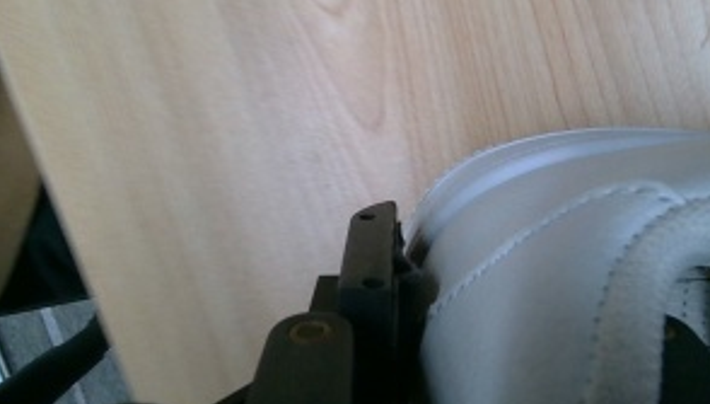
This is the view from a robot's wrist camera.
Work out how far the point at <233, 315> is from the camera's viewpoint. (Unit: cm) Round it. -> 19 cm
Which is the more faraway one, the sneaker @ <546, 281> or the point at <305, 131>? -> the point at <305, 131>
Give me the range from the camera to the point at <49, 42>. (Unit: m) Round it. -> 0.19 m
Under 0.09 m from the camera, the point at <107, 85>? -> no
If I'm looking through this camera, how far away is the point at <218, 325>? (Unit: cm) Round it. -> 19 cm
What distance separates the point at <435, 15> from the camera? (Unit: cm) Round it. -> 15 cm
